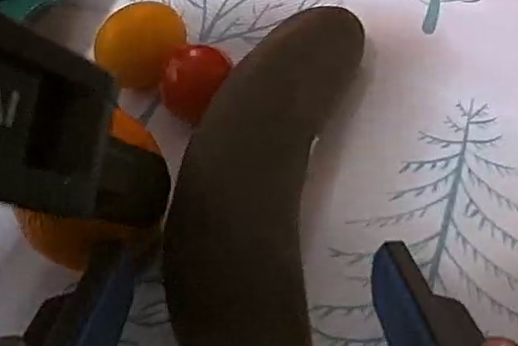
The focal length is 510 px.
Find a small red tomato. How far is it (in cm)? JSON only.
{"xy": [197, 69], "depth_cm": 16.7}
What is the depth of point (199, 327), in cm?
10.8
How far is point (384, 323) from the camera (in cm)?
10.7
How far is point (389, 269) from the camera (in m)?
0.107
